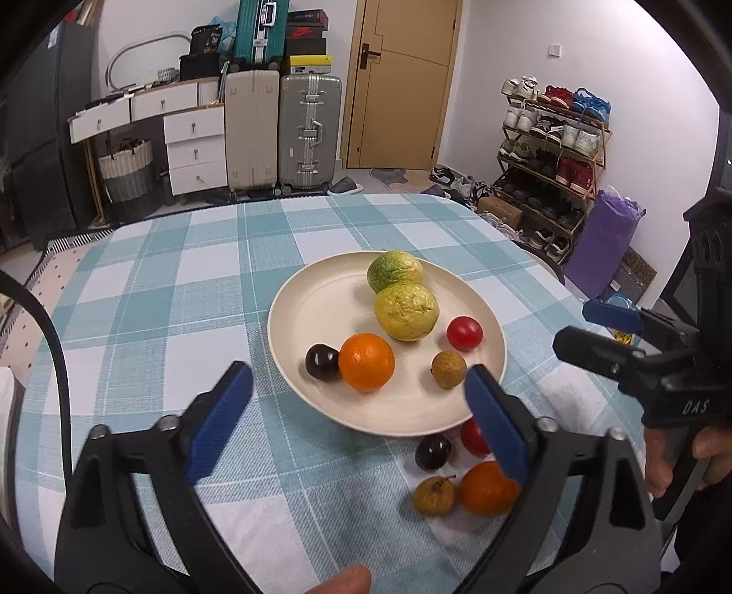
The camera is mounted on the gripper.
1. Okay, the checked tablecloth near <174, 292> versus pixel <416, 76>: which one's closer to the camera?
The checked tablecloth near <174, 292>
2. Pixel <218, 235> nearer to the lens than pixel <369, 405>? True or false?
False
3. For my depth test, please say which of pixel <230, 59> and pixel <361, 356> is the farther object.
Pixel <230, 59>
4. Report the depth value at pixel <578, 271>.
Approximately 46.3 inches
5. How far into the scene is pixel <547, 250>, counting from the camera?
Approximately 53.7 inches
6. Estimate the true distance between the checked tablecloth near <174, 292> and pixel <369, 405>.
Approximately 9.0 inches
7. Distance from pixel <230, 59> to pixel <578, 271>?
Approximately 87.0 inches
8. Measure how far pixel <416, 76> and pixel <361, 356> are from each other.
Approximately 96.4 inches
